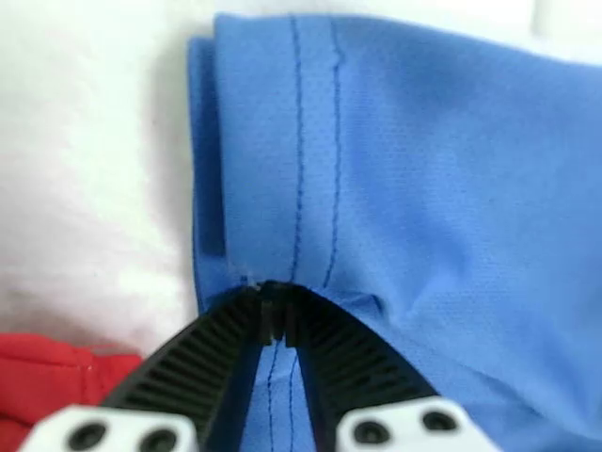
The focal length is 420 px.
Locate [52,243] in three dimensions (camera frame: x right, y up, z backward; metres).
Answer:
(-0.072, -0.005, -0.124)

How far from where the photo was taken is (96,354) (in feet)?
0.48

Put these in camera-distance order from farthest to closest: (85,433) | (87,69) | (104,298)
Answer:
1. (104,298)
2. (87,69)
3. (85,433)

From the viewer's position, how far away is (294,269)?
0.12 m

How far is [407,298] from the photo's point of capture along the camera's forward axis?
135 mm

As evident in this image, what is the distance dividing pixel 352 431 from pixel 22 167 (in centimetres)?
10.4

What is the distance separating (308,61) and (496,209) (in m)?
0.07

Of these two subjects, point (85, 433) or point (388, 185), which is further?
point (388, 185)

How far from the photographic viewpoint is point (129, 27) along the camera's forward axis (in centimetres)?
9.8

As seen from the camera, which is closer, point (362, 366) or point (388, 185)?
point (362, 366)

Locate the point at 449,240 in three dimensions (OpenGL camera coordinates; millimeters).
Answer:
(46, -4, -132)

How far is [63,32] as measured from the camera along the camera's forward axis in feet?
0.32

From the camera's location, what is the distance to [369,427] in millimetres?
75

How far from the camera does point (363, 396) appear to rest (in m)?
0.08

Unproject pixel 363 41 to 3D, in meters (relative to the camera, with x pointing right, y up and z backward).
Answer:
(0.016, 0.047, -0.108)

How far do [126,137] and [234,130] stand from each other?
0.094 ft

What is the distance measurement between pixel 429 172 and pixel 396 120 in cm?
1.9

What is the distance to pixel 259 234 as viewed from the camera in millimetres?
117

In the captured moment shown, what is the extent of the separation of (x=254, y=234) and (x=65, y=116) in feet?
0.18

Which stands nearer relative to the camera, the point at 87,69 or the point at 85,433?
the point at 85,433

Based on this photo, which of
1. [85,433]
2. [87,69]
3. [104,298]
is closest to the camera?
[85,433]

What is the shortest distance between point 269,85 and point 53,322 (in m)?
0.10

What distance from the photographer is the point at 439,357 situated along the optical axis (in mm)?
156
